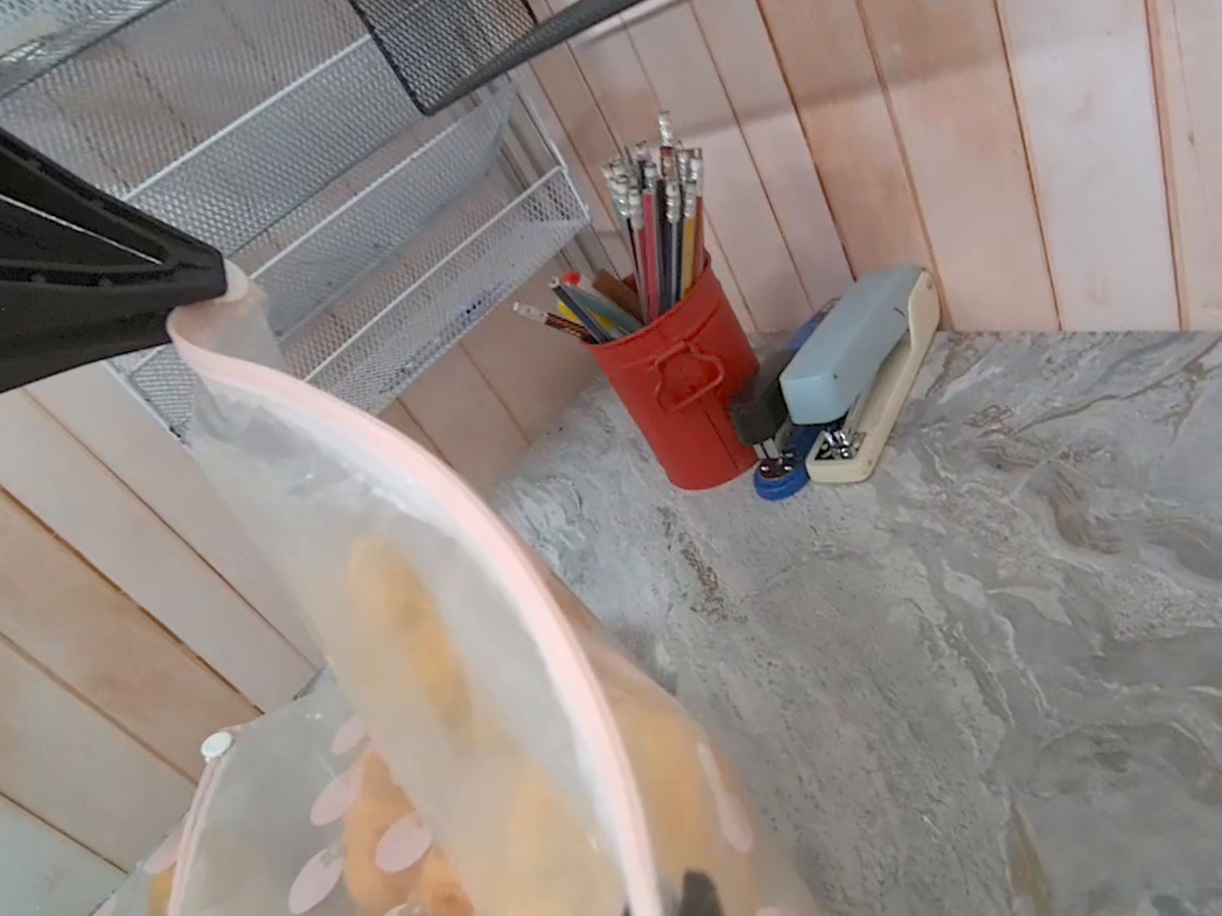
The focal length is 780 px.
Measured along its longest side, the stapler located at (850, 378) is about 14 cm.
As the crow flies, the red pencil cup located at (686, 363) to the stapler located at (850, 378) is 10 cm.
